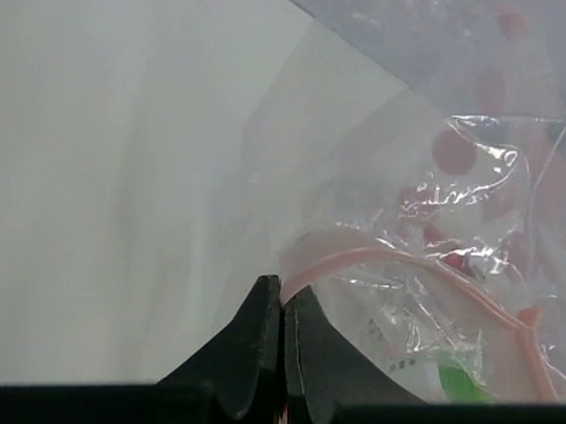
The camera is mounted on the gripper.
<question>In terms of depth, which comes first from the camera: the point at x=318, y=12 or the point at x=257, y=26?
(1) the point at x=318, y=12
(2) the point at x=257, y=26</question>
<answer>2</answer>
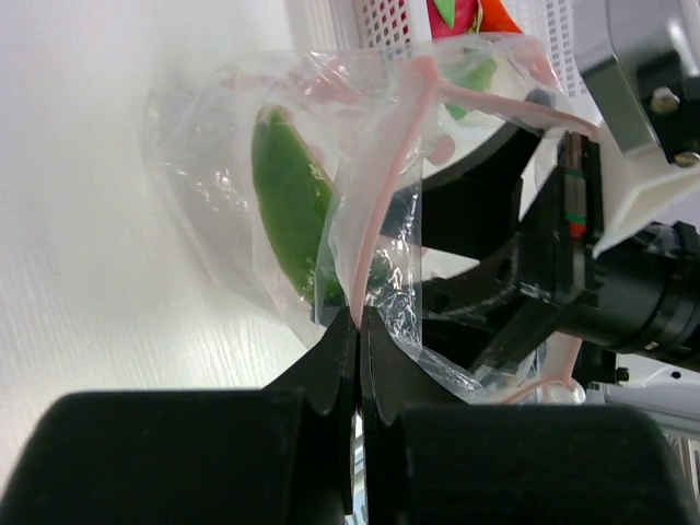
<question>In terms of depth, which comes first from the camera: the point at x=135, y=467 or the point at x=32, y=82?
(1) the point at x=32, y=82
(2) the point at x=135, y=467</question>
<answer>2</answer>
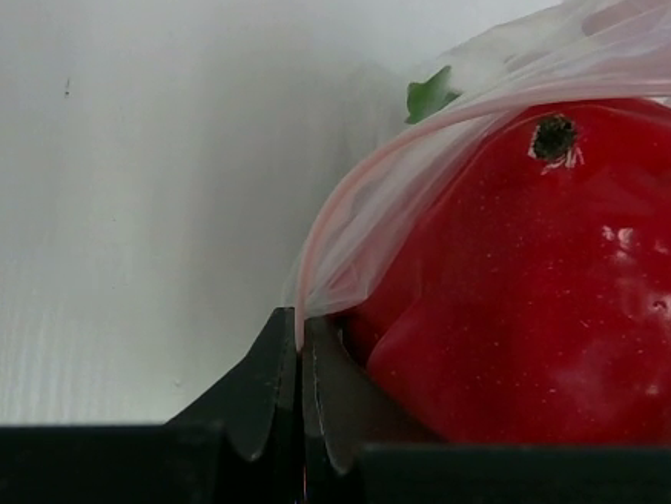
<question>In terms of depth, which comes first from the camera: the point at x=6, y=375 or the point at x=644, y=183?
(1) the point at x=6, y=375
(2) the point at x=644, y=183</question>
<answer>2</answer>
